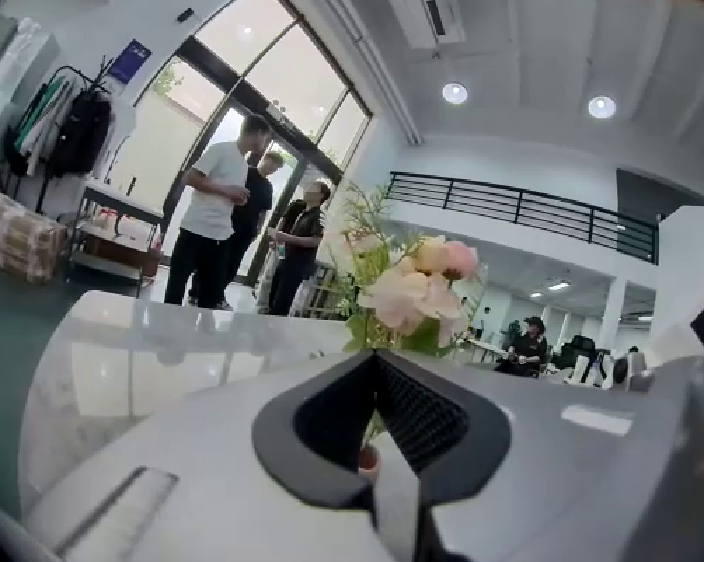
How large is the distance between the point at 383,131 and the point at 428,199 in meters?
1.891

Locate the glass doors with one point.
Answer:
(225, 132)

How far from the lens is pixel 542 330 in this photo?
6.931 ft

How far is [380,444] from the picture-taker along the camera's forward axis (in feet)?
1.011

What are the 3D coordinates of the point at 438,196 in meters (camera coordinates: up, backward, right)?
(1.780, -4.017, 1.825)

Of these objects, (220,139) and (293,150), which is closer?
(220,139)

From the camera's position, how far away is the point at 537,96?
2331 millimetres

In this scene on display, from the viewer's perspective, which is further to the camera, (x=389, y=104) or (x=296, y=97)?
(x=389, y=104)

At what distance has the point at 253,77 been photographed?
203.9cm

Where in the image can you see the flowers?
(411,286)

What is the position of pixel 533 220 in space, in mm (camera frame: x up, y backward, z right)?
(1027, -2952, 3335)

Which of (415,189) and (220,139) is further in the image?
(415,189)

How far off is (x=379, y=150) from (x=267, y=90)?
8.565 ft

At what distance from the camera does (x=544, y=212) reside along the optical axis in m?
2.803

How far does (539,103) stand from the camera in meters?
2.453

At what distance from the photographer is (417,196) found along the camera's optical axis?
4.269 metres

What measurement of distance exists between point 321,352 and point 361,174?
407.3 centimetres

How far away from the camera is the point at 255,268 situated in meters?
3.310

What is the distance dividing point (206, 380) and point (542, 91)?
593.0cm
